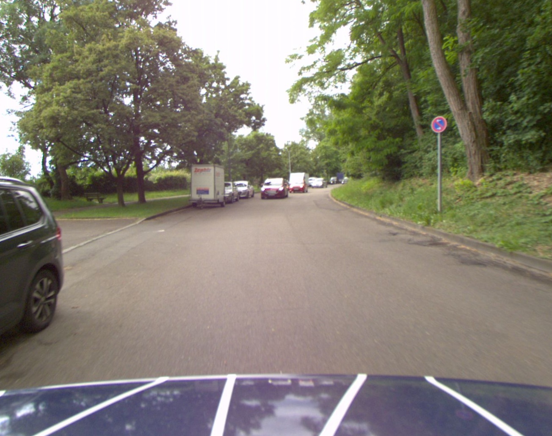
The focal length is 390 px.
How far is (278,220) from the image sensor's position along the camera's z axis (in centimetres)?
1394

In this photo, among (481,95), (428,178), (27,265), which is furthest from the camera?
(428,178)

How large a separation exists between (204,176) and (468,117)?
42.8 ft

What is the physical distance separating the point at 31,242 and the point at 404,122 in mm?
19584

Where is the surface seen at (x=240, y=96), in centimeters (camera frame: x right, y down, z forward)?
(-321, -1031, 3174)

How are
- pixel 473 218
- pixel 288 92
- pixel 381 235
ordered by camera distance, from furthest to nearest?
pixel 288 92
pixel 381 235
pixel 473 218

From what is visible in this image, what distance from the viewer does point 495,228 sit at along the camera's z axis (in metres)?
8.78

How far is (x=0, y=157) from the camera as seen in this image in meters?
32.5

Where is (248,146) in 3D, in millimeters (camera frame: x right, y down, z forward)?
(-3758, -9001, 47412)

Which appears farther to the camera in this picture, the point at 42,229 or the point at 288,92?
the point at 288,92

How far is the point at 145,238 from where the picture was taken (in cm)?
1072

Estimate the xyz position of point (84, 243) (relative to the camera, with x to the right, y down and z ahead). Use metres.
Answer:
(-5.08, 0.68, 9.70)

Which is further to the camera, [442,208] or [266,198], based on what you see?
[266,198]

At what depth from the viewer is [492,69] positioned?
13.3 metres

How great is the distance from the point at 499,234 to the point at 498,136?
503cm

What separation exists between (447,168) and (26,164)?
36.6 m

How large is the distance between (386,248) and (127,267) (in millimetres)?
5509

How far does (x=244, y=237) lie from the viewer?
1032cm

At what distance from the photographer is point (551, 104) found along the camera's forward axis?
10.5m

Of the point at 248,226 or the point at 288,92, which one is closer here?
the point at 248,226

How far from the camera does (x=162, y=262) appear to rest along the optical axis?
7.84 m

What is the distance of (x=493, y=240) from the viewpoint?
809cm

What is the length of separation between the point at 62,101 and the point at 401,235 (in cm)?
1336
